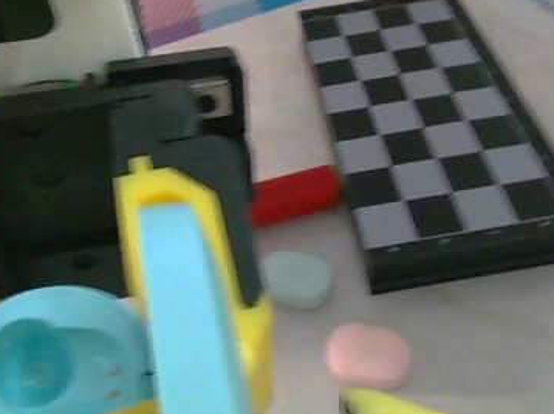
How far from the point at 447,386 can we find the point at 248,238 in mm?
362

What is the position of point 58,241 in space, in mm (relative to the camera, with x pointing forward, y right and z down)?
(161, -58, 9)

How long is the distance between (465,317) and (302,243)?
5.76 inches

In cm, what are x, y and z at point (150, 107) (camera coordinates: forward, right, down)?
(13.6, -2.8, -2.3)

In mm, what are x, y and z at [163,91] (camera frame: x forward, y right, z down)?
(140, -26, -27)

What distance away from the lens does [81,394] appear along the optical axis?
10.1 cm

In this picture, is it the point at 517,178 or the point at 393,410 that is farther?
the point at 517,178

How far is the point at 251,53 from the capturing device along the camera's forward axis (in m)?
0.715

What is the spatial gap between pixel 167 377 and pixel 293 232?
0.472 m

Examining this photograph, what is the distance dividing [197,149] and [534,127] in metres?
0.476

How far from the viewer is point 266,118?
639 mm

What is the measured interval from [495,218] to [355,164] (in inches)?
4.89

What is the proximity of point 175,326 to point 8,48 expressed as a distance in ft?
0.325

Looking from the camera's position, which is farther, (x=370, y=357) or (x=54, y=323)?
(x=370, y=357)

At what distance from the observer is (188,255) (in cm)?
7.7

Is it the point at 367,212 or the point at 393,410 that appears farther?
the point at 367,212

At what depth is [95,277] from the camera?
16.2 centimetres

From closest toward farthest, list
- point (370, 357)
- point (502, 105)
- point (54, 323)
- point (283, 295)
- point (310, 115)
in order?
point (54, 323) → point (370, 357) → point (283, 295) → point (502, 105) → point (310, 115)

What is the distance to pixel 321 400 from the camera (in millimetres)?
439

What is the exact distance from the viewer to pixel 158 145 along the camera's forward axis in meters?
0.130

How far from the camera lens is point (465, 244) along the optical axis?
0.463 meters

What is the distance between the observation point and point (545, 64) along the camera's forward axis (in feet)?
2.136

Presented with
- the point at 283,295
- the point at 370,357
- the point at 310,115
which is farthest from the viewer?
the point at 310,115
